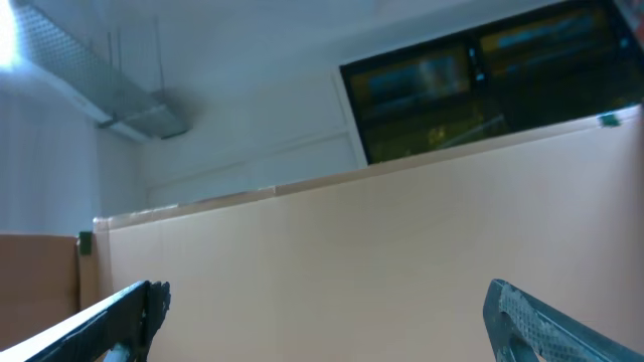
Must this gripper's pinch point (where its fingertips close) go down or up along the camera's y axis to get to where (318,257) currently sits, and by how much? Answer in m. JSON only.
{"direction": "down", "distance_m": 0.173}

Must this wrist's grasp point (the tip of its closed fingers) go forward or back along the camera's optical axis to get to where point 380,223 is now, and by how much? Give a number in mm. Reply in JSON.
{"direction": "forward", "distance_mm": 801}

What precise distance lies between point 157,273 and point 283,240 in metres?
0.354

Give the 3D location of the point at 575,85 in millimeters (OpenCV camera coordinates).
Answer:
(2063, -782, 2640)

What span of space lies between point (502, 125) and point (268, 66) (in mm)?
2005

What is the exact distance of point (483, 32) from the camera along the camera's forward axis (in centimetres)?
279.1

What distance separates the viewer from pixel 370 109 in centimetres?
279.0

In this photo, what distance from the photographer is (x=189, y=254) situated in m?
0.897

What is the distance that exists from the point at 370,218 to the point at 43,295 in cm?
79.6

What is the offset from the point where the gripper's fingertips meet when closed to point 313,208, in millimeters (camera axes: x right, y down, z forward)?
(-25, 42, 820)

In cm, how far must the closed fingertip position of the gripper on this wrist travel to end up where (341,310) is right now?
81.8

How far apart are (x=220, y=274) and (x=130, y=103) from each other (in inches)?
79.02

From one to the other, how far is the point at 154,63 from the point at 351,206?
2.405 metres

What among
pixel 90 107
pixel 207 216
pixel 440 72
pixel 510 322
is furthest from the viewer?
pixel 440 72

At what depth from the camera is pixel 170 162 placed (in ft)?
9.480

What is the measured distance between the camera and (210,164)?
2.854m

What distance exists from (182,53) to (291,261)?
230.6cm

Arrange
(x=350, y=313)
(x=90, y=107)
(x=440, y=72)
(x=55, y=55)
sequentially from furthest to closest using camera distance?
1. (x=440, y=72)
2. (x=90, y=107)
3. (x=55, y=55)
4. (x=350, y=313)

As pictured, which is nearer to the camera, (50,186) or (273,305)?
(273,305)

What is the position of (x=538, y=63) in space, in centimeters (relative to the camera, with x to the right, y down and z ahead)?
(180.6, -98.4, 270.1)

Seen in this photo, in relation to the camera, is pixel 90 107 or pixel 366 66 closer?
pixel 90 107

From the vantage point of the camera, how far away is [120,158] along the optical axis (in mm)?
2709

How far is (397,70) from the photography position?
9.256 feet

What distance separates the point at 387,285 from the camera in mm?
861

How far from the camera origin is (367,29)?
2650 millimetres

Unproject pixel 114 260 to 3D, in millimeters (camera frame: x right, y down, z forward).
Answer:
(-576, 219, 894)

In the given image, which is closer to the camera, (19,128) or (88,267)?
(88,267)
